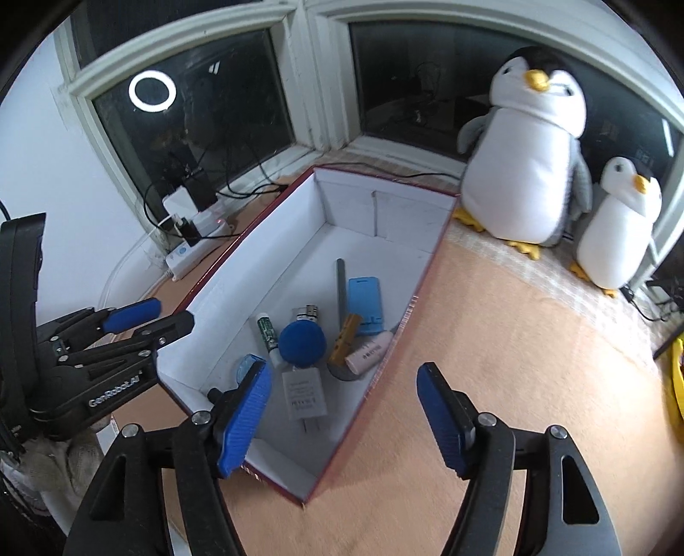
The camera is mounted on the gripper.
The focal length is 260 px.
Q1. The surface at [134, 217] is how far from the camera?
A1. About 29.6 cm.

Q2. Could you tell me how far apart the surface at [170, 161] and the surface at [265, 469] really are?
A2. About 44.1 cm.

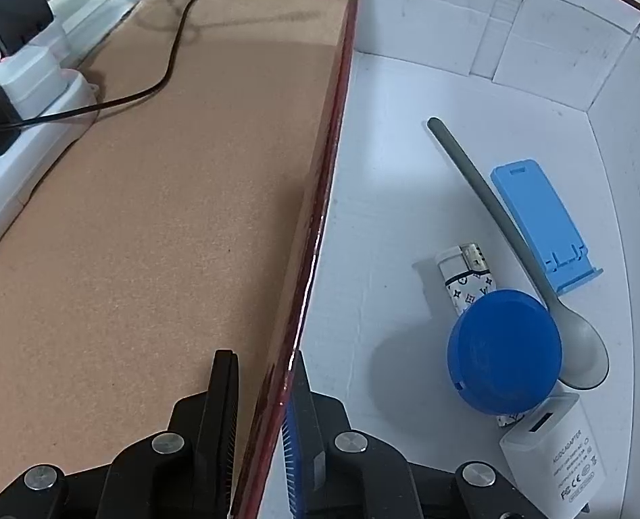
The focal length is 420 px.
Q3. The surface at [12, 441] is how far from the camera?
A3. About 13.3 cm.

Q4. Could you tell me how far apart the surface at [499, 102] and the surface at [504, 215] really are?
A4. About 9.3 cm.

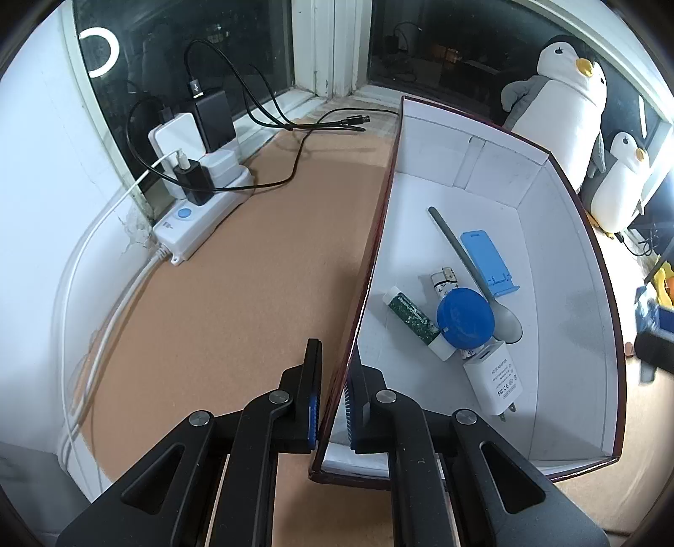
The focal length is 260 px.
Q5. The surface at [276, 86] is how far from the camera?
A5. About 36.2 cm.

Q6. Could you tell me how far apart the surface at [282, 334] and the surface at [180, 234] really are?
A6. About 13.4 cm.

